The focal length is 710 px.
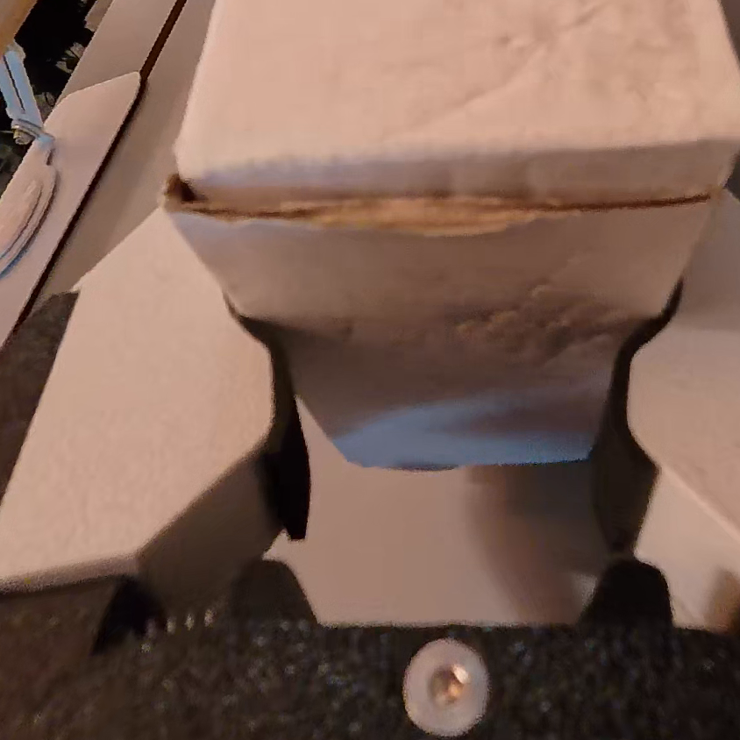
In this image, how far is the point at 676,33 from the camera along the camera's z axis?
5.7 centimetres

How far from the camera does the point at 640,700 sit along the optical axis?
0.054 metres

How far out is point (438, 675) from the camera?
2.31 inches

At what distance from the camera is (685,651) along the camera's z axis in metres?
0.056
